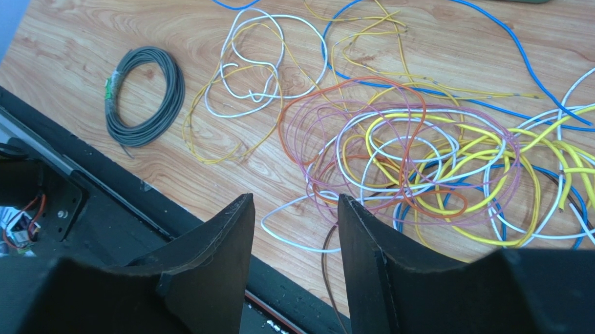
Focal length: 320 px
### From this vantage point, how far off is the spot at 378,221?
Approx. 10.6 cm

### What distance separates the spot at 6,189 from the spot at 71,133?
Approx. 10.1 cm

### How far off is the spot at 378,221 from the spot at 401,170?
Approx. 11.8 cm

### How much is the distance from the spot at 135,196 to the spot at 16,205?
Approx. 16.7 cm

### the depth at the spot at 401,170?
Approx. 21.5 cm

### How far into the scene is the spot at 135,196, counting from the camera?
Approx. 36.3 cm

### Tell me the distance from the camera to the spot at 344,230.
Approx. 12.5 cm

